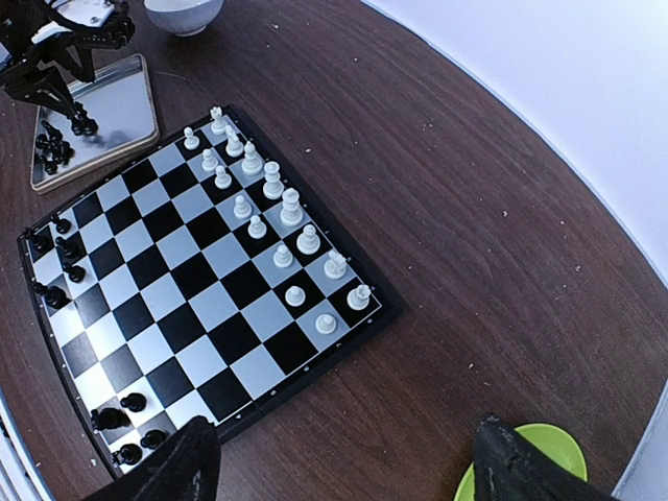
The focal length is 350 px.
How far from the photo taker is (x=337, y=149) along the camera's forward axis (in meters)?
0.366

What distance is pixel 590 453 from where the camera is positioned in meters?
0.263

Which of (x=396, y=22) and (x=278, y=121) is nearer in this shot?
(x=278, y=121)

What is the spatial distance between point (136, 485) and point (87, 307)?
265 mm

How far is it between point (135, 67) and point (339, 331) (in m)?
0.437

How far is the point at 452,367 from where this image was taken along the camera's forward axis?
0.948ft

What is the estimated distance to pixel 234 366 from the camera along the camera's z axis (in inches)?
9.96

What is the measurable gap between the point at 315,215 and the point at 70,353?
0.830ft

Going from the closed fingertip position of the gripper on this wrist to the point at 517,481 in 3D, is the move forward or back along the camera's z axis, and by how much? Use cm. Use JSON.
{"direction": "back", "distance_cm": 3.0}

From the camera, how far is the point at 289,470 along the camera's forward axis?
24.0 centimetres

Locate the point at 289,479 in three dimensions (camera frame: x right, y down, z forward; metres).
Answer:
(-0.039, 0.183, 0.237)

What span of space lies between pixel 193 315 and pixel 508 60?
19.96 inches

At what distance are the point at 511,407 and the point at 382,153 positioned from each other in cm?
28.8

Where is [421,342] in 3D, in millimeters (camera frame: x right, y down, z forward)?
(71, 83, 295)

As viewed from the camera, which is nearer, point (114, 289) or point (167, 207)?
point (114, 289)

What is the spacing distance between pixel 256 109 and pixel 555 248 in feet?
1.243

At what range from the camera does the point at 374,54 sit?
1.464 ft

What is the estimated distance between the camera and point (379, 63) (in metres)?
0.440

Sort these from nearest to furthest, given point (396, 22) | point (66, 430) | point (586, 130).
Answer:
1. point (66, 430)
2. point (586, 130)
3. point (396, 22)

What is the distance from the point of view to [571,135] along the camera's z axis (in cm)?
41.1

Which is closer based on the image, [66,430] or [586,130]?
[66,430]

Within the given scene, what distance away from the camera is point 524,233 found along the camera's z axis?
1.167 feet

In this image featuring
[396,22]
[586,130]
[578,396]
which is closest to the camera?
[578,396]

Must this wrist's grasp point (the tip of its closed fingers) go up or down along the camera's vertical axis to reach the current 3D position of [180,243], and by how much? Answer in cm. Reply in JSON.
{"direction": "up", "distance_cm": 5.8}

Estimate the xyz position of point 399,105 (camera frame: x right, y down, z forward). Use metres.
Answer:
(0.073, -0.174, 0.407)

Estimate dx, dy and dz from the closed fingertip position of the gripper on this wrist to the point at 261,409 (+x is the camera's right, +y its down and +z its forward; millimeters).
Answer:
(-60, 67, 151)

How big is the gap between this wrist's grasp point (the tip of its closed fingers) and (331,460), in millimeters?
193
